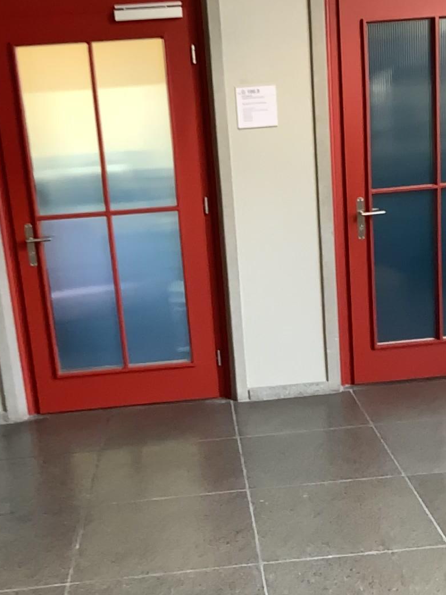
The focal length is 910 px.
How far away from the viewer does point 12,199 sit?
16.3ft

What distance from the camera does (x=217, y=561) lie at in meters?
3.25

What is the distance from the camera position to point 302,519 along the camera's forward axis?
354 centimetres

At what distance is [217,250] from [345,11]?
1416mm

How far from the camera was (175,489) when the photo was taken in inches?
155

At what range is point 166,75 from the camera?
490cm

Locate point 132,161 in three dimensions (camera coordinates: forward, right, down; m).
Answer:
(4.98, -0.48, -0.73)

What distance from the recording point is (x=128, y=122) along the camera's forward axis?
495 centimetres

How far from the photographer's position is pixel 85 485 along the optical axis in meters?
4.07

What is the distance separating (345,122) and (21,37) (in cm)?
174

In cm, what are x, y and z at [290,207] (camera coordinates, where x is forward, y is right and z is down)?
(497, 36, -48)

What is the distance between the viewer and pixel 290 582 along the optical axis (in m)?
3.05

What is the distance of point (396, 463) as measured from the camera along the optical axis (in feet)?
13.2

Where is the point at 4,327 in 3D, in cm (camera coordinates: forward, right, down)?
(504, -119, 16)
